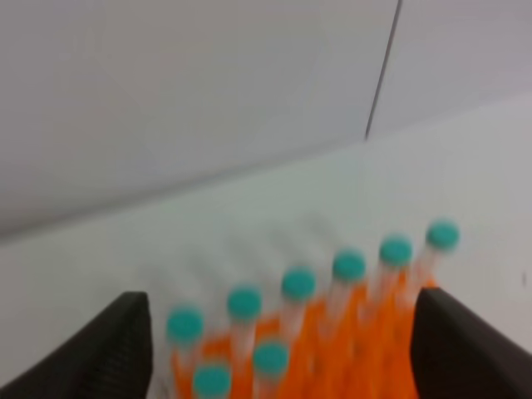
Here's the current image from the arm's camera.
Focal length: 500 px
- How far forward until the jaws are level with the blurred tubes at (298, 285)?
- 17 cm
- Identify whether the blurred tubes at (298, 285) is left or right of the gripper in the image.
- Right
